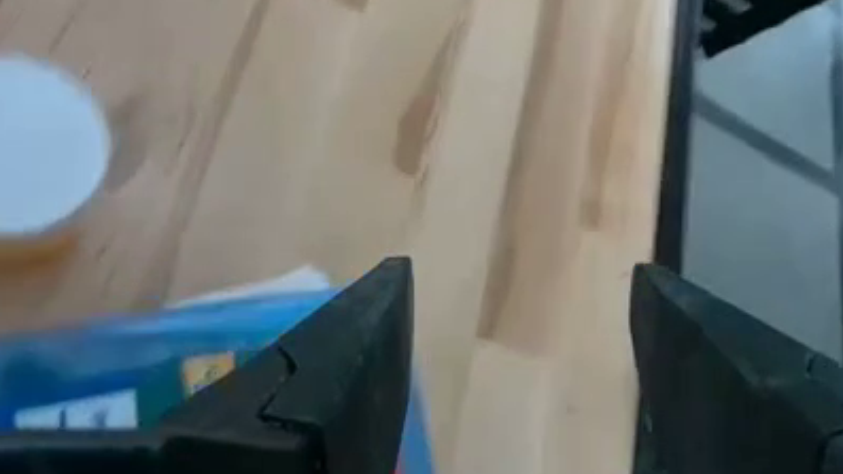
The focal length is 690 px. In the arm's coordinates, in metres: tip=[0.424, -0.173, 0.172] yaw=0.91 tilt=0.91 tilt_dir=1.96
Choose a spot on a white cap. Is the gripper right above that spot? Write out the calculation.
White cap: at (1, 137)
Going straight down, the gripper lands at: (244, 394)
Error right in the image: about -0.083 m
Error up in the image: about 0.048 m
Image right, in the arm's axes = (cos(yaw), sin(yaw)) = (cos(0.91), sin(0.91)) = (0.614, 0.790)
Image up, in the arm's axes = (-sin(yaw), cos(yaw)) = (-0.790, 0.614)
Move = error right * image right + error up * image up = -0.083 * (0.614, 0.790) + 0.048 * (-0.790, 0.614) = (-0.089, -0.036) m
Target = tip + move = (0.424, -0.173) + (-0.089, -0.036) = (0.335, -0.209) m
Distance to move = sqrt((-0.089)^2 + (-0.036)^2) = 0.096 m
Lined up (within 0.02 m)? 0.096 >= 0.02, so no
